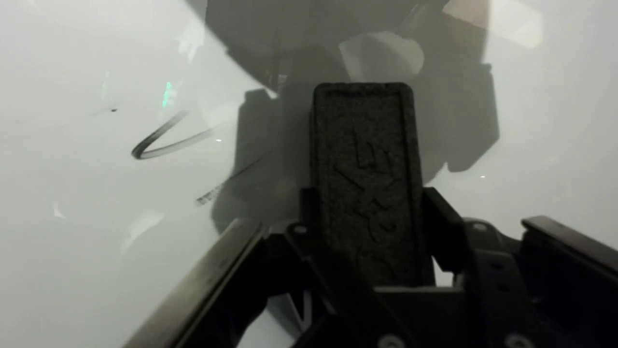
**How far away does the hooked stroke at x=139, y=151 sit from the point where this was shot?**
~6.9 inches.

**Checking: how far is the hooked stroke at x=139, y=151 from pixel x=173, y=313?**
~4.5 inches.

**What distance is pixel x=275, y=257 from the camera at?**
~4.6 inches.

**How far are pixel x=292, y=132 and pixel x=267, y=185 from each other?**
~1.2 inches.

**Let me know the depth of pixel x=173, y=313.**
~3.3 inches.

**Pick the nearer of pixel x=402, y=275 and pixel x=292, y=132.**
Pixel x=402, y=275.

